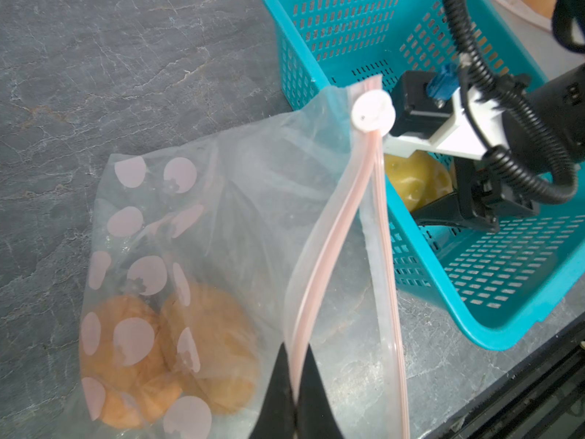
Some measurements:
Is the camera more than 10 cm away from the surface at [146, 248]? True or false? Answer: True
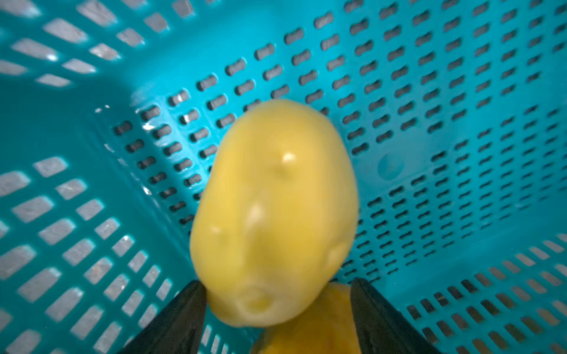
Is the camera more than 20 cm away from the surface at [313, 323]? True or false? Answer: False
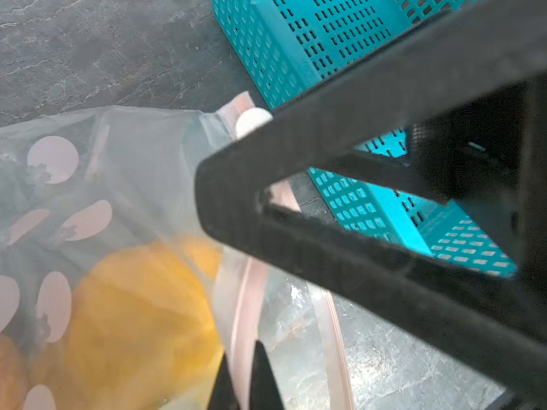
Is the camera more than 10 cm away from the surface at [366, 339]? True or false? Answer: True
